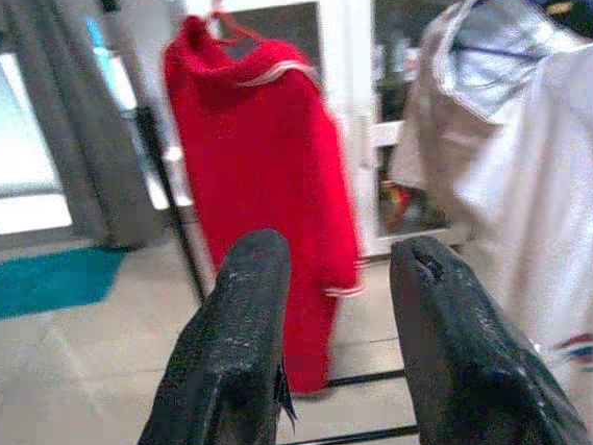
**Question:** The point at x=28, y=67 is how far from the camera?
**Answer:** 1.123 m

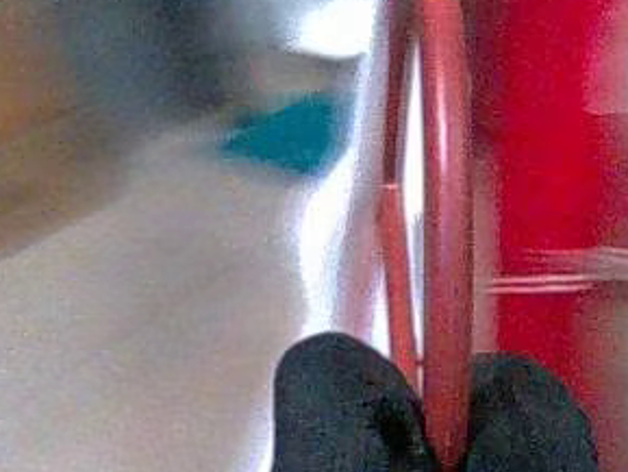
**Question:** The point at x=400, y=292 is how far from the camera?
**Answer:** 0.149 m

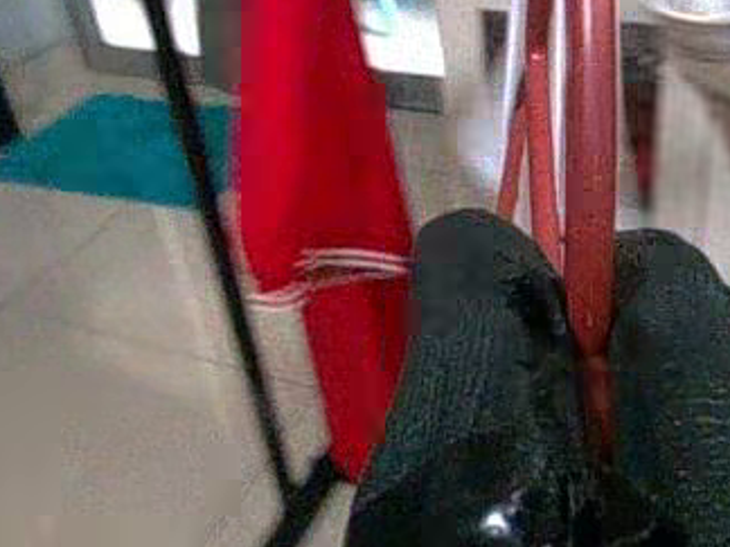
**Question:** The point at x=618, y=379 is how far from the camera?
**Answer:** 0.070 m

